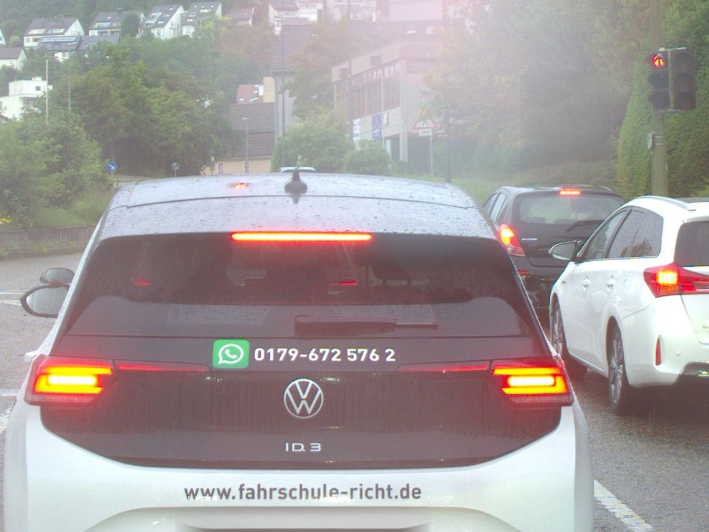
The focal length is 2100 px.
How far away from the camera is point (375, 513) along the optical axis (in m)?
5.72

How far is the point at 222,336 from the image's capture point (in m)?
5.78

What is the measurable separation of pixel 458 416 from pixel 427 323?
27 cm

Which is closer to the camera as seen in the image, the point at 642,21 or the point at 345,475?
the point at 345,475

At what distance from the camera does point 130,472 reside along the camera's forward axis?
5751mm

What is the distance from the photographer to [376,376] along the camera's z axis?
18.9 feet

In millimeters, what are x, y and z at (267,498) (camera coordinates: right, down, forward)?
(-238, 629, 5729)

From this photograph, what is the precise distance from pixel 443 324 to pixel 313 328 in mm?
385

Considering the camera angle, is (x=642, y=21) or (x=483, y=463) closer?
(x=483, y=463)

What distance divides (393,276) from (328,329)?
0.23 metres

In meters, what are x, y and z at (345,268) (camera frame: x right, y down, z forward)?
(-0.03, 0.01, 5.83)

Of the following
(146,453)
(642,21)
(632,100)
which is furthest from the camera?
(642,21)

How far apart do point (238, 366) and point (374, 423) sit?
0.41 meters

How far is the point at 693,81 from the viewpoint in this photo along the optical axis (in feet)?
95.2

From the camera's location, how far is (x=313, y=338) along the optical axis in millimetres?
5789

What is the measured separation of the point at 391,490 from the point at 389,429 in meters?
0.18

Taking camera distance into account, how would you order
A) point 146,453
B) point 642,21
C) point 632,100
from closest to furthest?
1. point 146,453
2. point 632,100
3. point 642,21

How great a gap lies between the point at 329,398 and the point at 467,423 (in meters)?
0.38

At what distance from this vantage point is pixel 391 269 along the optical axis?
5.82 metres

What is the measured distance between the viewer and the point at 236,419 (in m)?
5.79

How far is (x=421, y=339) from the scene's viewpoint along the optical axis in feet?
19.0

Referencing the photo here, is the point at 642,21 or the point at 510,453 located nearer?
the point at 510,453

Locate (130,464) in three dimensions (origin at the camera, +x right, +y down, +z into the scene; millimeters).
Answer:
(-615, 541, 5753)
